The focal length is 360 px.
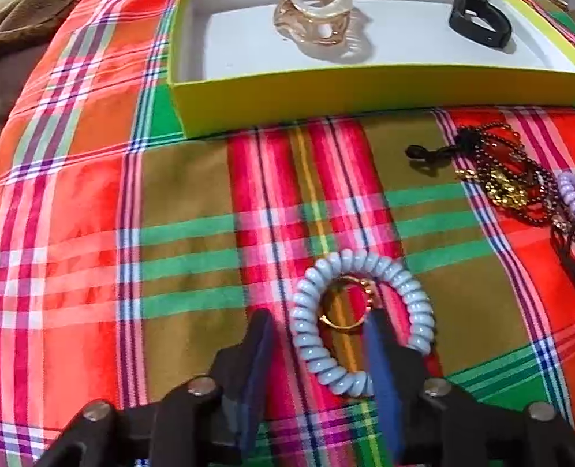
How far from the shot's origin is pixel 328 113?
0.561 feet

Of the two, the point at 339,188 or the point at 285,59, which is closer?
the point at 339,188

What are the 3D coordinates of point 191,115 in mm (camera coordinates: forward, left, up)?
(157, 46, 55)

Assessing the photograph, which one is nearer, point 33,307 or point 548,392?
point 548,392

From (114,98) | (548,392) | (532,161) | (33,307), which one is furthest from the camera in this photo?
(114,98)

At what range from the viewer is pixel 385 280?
0.133 metres

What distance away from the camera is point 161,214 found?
15.0 centimetres

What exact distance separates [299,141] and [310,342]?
94 millimetres

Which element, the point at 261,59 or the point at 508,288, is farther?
the point at 261,59

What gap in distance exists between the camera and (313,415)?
4.40 inches

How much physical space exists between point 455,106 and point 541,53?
0.140 metres

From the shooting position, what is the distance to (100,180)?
15.9 centimetres

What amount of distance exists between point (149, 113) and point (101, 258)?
89mm

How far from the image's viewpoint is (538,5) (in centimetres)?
28.0

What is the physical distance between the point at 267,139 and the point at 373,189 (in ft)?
0.184

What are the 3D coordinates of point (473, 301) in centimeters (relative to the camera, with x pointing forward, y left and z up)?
(12.9, -7.5, -2.8)

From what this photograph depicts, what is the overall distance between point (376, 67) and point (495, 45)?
5.90 inches

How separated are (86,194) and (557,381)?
0.761 feet

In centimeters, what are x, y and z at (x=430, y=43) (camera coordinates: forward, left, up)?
(21.1, -10.0, 13.6)

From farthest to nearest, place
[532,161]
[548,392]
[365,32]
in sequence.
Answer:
[365,32] → [532,161] → [548,392]

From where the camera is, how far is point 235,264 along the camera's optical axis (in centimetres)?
14.0

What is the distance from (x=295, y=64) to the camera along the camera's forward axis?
7.70 inches

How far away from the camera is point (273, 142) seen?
167 mm
